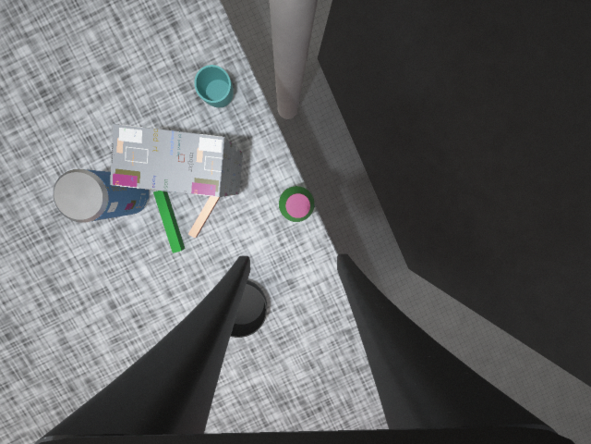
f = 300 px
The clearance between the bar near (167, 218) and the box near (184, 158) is 0.5 cm.
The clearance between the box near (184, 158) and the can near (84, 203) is 2.4 cm.
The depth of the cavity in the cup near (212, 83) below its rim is 4.1 cm.
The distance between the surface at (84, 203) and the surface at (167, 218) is 12.3 cm.
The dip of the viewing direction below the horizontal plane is 83°.
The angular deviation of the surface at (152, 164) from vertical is 90°.
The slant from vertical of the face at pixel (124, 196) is 0°.
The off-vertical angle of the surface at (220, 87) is 90°.
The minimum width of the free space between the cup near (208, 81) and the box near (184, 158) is 6.2 cm.
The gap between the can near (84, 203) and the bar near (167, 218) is 1.3 cm.
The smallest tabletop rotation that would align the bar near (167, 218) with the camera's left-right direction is 75°.
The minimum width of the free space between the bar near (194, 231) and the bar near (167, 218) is 1.6 cm.
